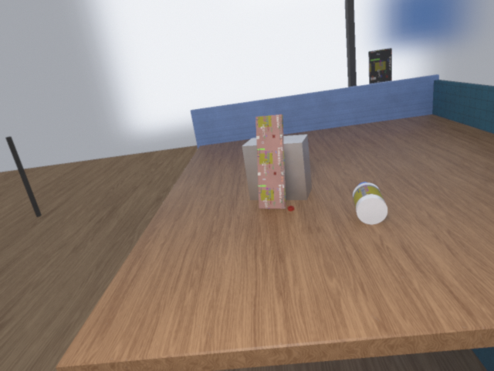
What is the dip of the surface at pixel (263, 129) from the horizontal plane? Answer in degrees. 72
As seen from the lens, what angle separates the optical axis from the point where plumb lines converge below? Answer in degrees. 70
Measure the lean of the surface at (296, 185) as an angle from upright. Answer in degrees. 0
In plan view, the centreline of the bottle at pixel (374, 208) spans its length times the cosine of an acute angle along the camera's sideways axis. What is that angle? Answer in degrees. 79
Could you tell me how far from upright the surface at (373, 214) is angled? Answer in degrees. 0
